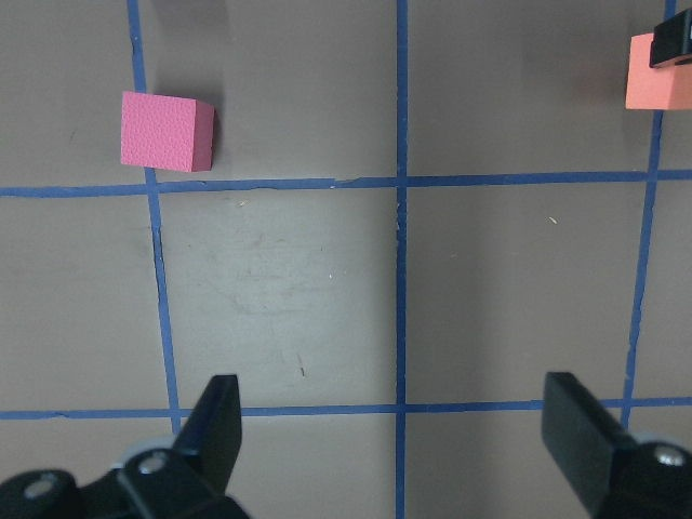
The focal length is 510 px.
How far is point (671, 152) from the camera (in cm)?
48.3
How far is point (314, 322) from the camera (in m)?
0.52
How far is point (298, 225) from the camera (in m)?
0.50
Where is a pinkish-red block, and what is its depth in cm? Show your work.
Position in the image: (164, 130)
Endpoints: (122, 127), (214, 138)
Apparent span = √((214 − 122)² + (138 − 127)²) = 93 px
Actual span ≈ 8.0 cm
Distance from the camera = focal length × actual span / apparent span = 510 × 8.0 / 93 = 43.9 cm
